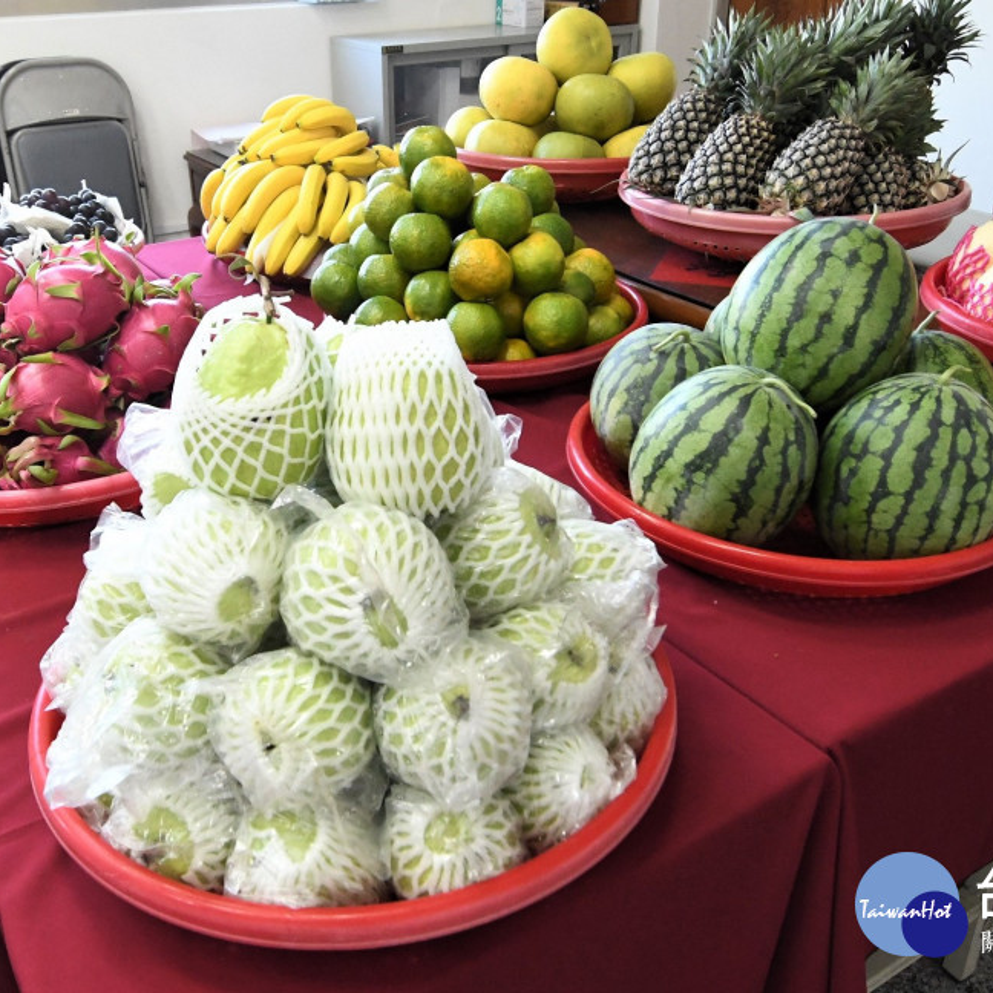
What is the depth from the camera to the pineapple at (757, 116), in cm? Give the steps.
Edges: (810, 31), (709, 209)
True size across the view ≈ 31.0 cm
Apparent size = √((810 - 709)² + (209 - 31)²) = 205 px
Focal length ≈ 960 px
Distance = focal length × true size / apparent size = 960 × 31.0 / 205 = 145.2 cm
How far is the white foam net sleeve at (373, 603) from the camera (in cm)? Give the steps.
Edges: (279, 614), (468, 614)
True size across the view ≈ 10.9 cm
Apparent size = 468 - 279 = 189 px
Distance = focal length × true size / apparent size = 960 × 10.9 / 189 = 55.4 cm
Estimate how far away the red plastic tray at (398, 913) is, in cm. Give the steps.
Edges: (36, 804), (675, 759)
True size across the view ≈ 35.8 cm
Apparent size = √((675 - 36)² + (804 - 759)²) = 641 px
Distance = focal length × true size / apparent size = 960 × 35.8 / 641 = 53.6 cm
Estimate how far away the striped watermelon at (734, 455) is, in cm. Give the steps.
Edges: (629, 455), (817, 455)
True size across the view ≈ 16.6 cm
Apparent size = 817 - 629 = 188 px
Distance = focal length × true size / apparent size = 960 × 16.6 / 188 = 84.8 cm
